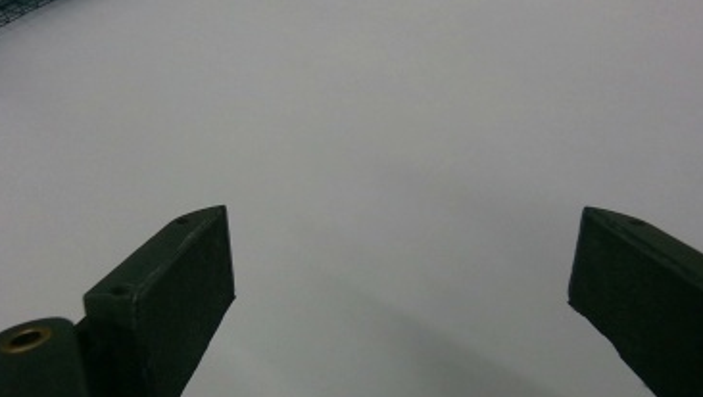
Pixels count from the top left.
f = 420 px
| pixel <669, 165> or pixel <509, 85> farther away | pixel <509, 85> |
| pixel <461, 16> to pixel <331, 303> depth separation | 132 mm |
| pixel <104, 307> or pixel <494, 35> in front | pixel <104, 307> |
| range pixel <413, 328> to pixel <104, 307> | 107 mm |
